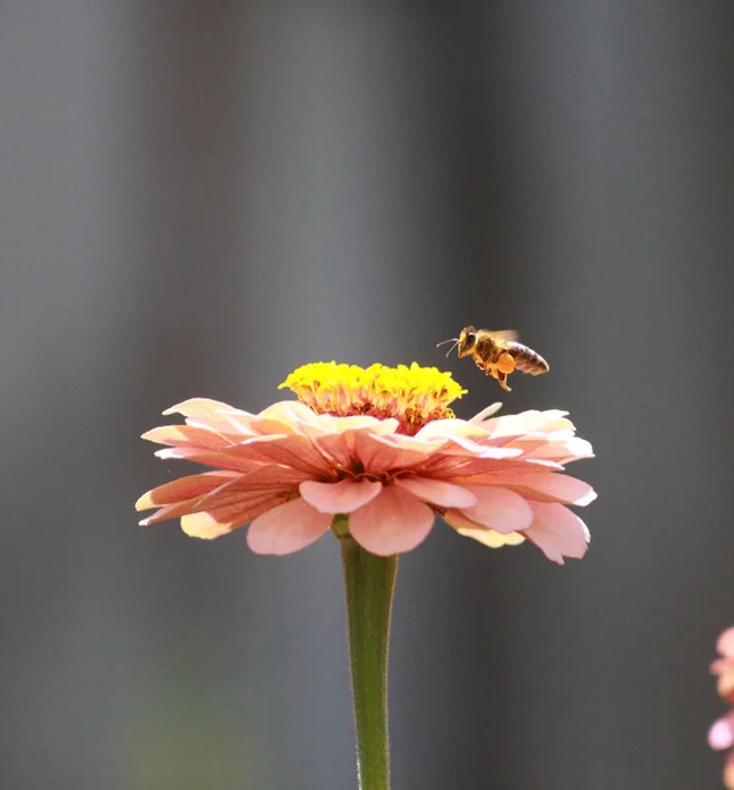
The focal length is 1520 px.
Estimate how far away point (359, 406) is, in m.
0.204
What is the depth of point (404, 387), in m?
0.205
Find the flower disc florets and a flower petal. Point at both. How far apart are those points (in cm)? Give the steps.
Flower disc florets: at (376, 393), depth ~ 20.5 cm
Flower petal: at (542, 486), depth ~ 18.6 cm
Difference in the image plane ~ 2.3 cm
Depth difference = 20.5 - 18.6 = 1.9 cm
Total distance = sqrt(difference in the image plane**2 + depth difference**2) = sqrt(2.3**2 + 1.9**2) = 3.0 cm
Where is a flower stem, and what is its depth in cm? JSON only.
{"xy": [370, 656], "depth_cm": 18.7}
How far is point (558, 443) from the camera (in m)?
0.190
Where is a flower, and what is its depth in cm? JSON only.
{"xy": [372, 465], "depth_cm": 18.5}
